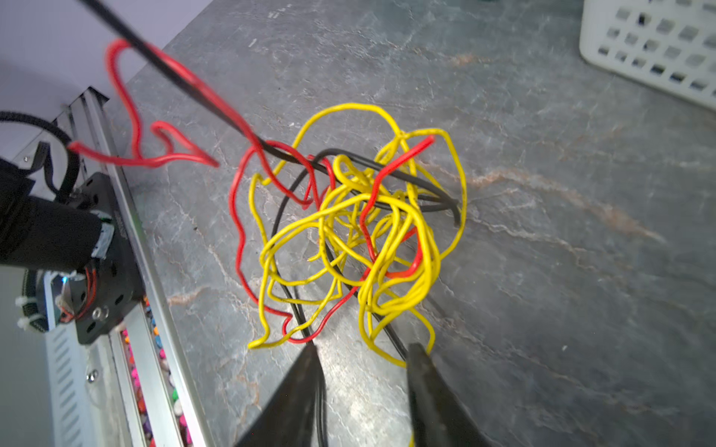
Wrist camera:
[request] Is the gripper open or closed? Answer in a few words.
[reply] Open, with a gap between the fingers
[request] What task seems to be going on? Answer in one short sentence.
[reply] The robot seems to be picking up or untangling a bundle of wires.
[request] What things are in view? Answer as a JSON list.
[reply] ["yellow wire", "red wire", "black cables", "grey marbled surface", "white plastic basket", "metal rail", "black mechanical part", "gripper fingers"]
[request] Does the table seen at (543, 194) or the spot at pixel (564, 402) sit farther from the camera? Use a full sentence.
[reply] When the table seen at (543, 194) and the spot at pixel (564, 402) are compared by camera distance, the farther is the table seen at (543, 194).
